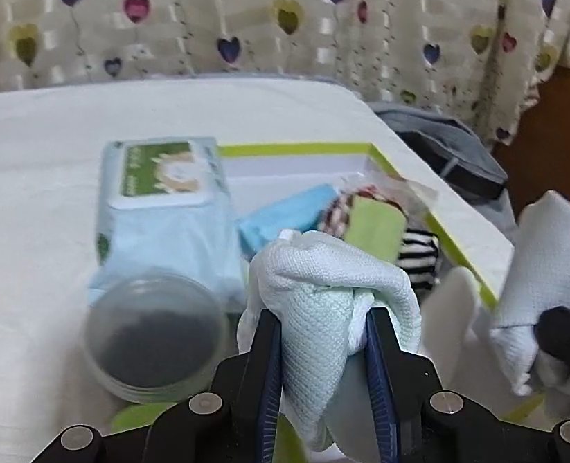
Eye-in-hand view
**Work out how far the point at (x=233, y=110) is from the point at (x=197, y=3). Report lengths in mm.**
Best guess: 304 millimetres.

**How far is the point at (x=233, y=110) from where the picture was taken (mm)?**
Depth: 494 millimetres.

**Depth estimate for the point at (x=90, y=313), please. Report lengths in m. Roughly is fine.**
About 0.19 metres from the camera.

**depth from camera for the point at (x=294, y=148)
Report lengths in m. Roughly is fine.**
Roughly 0.38 metres from the viewpoint.

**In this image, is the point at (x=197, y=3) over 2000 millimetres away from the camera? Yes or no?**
no

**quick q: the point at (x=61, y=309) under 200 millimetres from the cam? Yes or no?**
no

